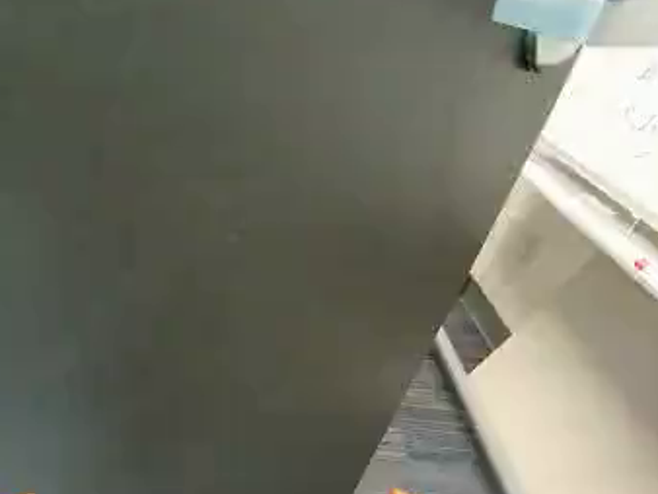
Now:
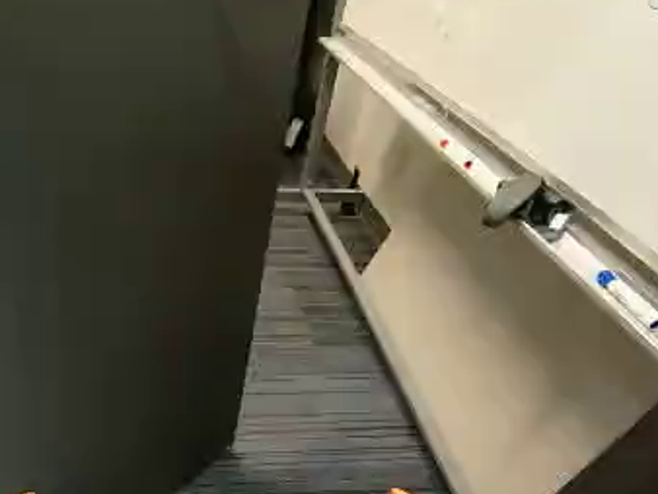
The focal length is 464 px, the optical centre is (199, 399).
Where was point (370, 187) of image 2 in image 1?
[481, 270]
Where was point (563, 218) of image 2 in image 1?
out of view
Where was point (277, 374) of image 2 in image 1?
[363, 493]
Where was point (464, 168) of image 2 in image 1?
out of view
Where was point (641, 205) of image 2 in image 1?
out of view
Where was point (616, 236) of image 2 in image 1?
out of view
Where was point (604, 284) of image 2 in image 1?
out of view
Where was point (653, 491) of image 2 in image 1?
out of view
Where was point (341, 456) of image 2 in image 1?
out of view
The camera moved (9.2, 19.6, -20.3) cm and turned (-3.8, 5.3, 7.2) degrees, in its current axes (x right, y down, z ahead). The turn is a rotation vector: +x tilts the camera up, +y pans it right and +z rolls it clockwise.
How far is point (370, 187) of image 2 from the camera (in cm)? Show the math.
Match in image 1: (481, 270)
Lens distortion: small
With the camera's turn undone = (481, 270) rotated by (3.8, -5.3, -7.2) degrees = (411, 212)
Disparity in x = 411 − 370 = 41 px
Pixels from centre = 411 − 199 = 212 px
Depth = (focal length × move right − pixels from centre × move ahead) ÷ disparity = (464 × 9.2 − 212 × (-20.3)) ÷ 41 = (4268.8 − (-4303.6)) ÷ 41 = 8572.4 ÷ 41 = 209.1 cm
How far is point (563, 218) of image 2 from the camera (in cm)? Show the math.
Match in image 1: out of view, so can't triangulate
Estimated depth ≈ 76.0 cm
